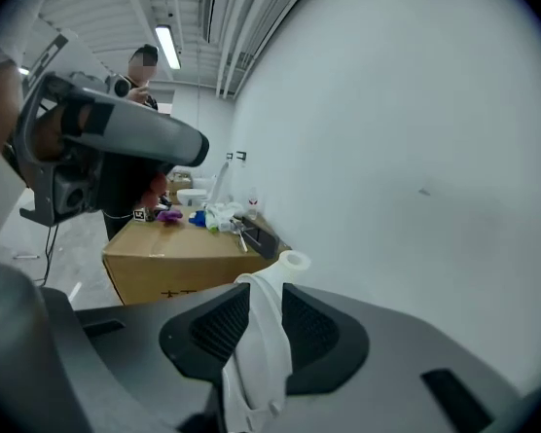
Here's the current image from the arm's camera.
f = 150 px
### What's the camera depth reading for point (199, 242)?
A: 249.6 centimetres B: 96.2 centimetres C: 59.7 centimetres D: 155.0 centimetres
C

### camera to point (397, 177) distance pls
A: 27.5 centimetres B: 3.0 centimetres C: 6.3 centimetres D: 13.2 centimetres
A

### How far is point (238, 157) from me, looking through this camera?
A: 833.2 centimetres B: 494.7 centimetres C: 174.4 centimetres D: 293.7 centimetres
C

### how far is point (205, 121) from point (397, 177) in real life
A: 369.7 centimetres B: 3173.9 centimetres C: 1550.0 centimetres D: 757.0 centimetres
A

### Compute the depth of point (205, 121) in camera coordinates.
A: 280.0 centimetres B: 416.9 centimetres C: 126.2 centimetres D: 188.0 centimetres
A

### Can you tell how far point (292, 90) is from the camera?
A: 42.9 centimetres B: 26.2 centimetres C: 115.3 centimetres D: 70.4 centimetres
D

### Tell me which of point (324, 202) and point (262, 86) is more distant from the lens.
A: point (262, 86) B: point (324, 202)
A

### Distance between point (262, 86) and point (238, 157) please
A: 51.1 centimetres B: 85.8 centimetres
B

